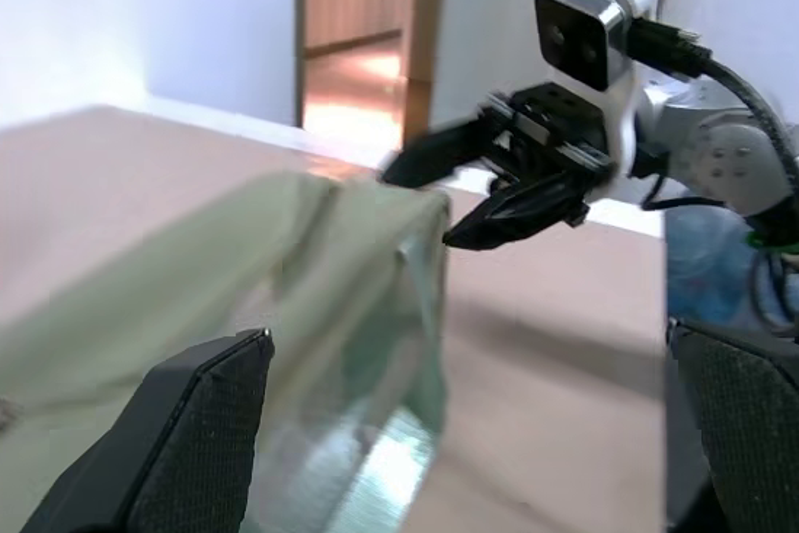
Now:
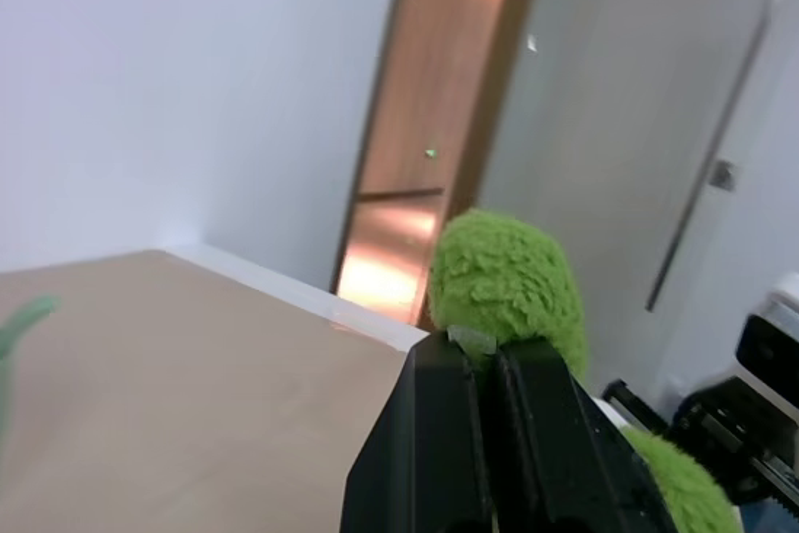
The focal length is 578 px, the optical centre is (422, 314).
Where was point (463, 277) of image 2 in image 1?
moved
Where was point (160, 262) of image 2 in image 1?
[108, 120]
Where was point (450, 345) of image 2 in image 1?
on the gripper
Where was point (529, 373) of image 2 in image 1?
on the gripper
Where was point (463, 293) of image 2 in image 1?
moved
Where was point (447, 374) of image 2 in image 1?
on the gripper
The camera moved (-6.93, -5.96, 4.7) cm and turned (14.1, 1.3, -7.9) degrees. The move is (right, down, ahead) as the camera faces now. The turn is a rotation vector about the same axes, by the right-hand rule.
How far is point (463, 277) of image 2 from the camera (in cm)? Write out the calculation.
In image 1: it moved, so can't triangulate
Depth by eye: about 8.9 cm
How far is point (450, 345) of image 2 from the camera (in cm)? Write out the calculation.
In image 1: it moves with the camera, so can't triangulate
Depth by eye: about 8.3 cm
